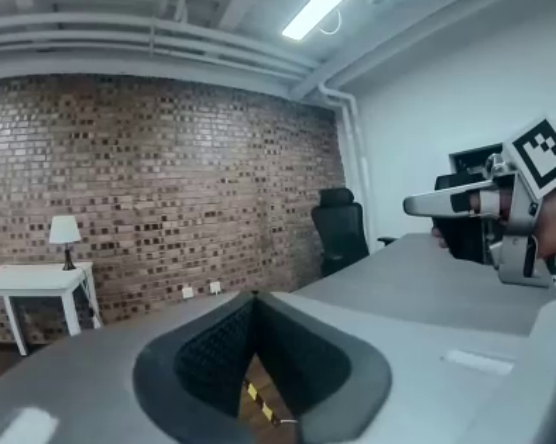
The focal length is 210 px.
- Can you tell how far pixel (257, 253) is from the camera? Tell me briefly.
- Depth: 2.13 m.
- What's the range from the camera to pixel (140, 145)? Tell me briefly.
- Its depth is about 1.46 m.
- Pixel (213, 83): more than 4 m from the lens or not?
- nope
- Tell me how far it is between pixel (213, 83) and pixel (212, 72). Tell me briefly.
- Best guess: 0.14 m.
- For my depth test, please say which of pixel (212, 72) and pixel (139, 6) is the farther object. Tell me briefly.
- That would be pixel (212, 72).
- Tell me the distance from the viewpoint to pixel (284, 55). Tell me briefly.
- It's roughly 1.69 m from the lens.
